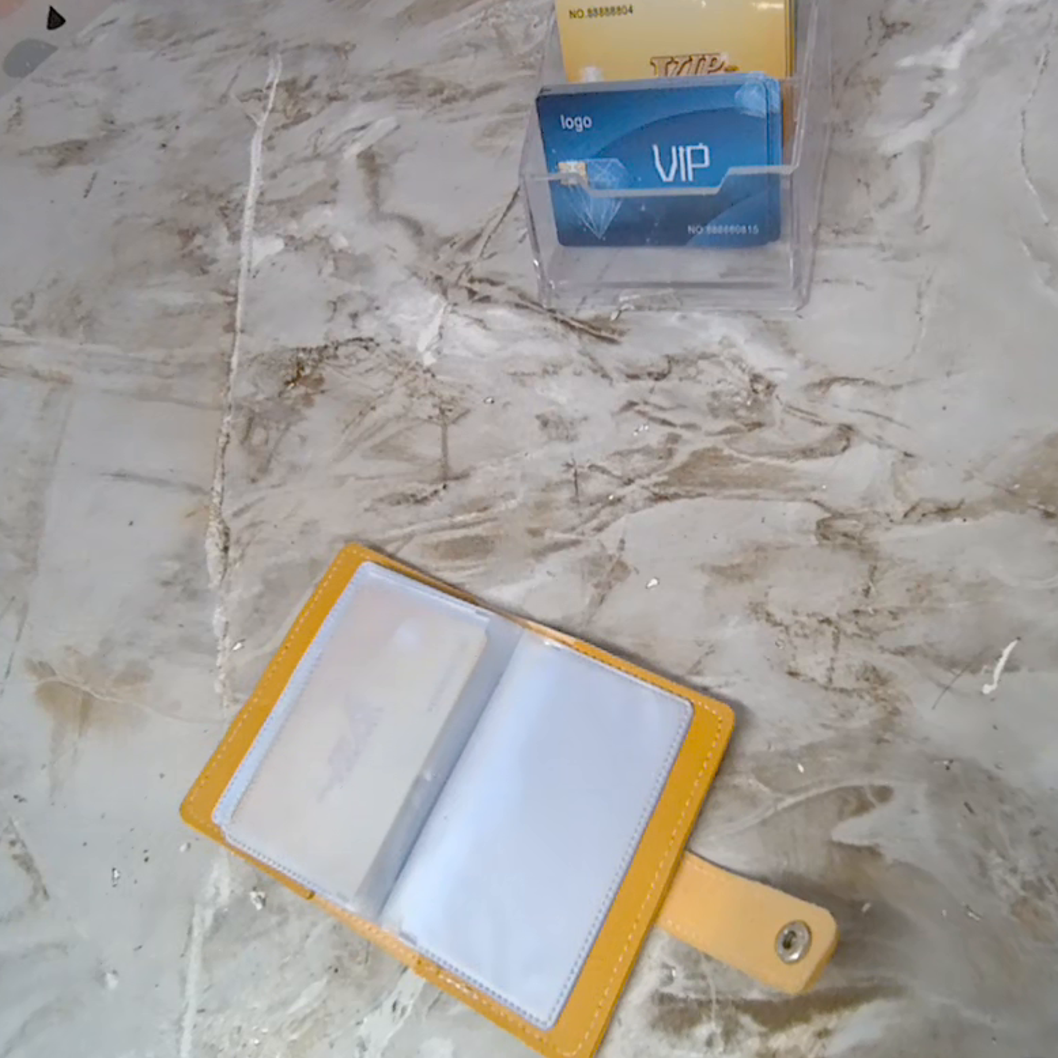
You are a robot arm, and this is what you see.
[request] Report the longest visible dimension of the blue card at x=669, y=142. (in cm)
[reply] 8.8 cm
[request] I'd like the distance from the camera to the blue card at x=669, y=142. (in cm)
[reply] 33.1 cm
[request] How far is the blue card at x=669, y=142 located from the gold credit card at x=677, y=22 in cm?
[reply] 4.1 cm
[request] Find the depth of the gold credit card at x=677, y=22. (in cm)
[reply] 33.0 cm
